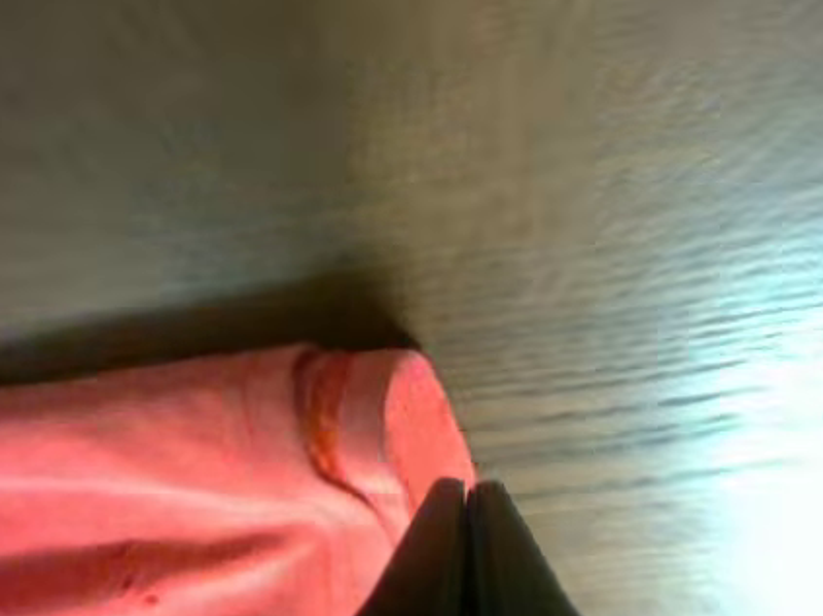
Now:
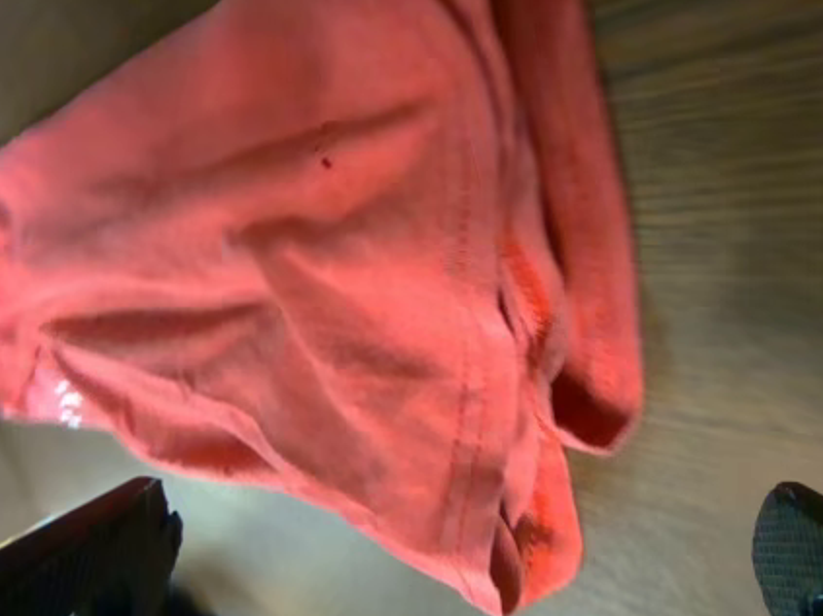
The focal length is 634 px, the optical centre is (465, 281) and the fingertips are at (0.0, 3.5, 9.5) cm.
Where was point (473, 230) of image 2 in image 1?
out of view
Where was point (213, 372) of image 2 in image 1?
out of view
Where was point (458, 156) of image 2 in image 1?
[346, 587]
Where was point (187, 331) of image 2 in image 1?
out of view
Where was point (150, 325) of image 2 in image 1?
out of view
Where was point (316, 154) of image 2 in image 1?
[126, 591]
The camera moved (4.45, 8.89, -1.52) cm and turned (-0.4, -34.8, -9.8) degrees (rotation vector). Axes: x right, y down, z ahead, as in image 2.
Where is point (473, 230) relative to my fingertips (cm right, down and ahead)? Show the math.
Match in image 1: out of view, so can't triangulate
Depth ≈ 14.0 cm
Right of the camera = (x - centre x) · depth / focal length = (473 - 465) · 14.0 / 634 = 0.2 cm
Down from the camera = (y - centre y) · depth / focal length = (230 - 281) · 14.0 / 634 = -1.1 cm
Offset = (right, down, depth) - fingertips = (0.2, -1.1, 14.0) - (0.0, 3.5, 9.5) = (0.2, -4.6, 4.5) cm
Between the fingers? no
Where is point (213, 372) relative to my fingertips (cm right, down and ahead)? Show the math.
Match in image 1: out of view, so can't triangulate
Depth ≈ 23.5 cm
Right of the camera = (x - centre x) · depth / focal length = (213 - 465) · 23.5 / 634 = -9.3 cm
Down from the camera = (y - centre y) · depth / focal length = (372 - 281) · 23.5 / 634 = 3.4 cm
Offset = (right, down, depth) - fingertips = (-9.3, 3.4, 23.5) - (0.0, 3.5, 9.5) = (-9.3, -0.1, 14.0) cm
Between the fingers? no
